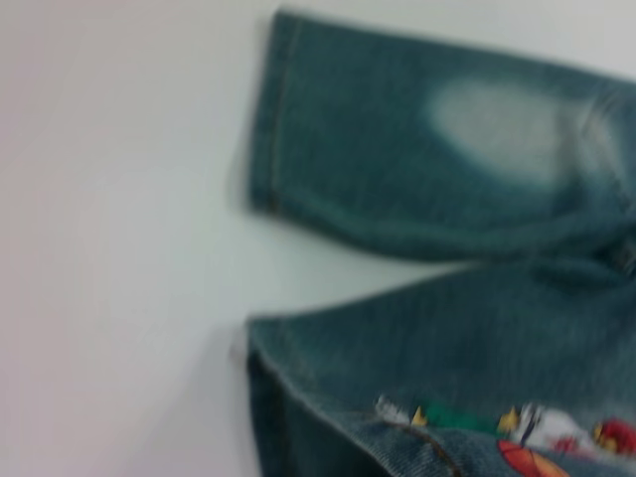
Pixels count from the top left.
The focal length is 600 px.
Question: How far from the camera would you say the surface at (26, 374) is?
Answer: 263 mm

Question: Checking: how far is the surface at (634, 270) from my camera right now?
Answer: 388 mm

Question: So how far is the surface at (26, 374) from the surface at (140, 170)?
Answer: 126 mm

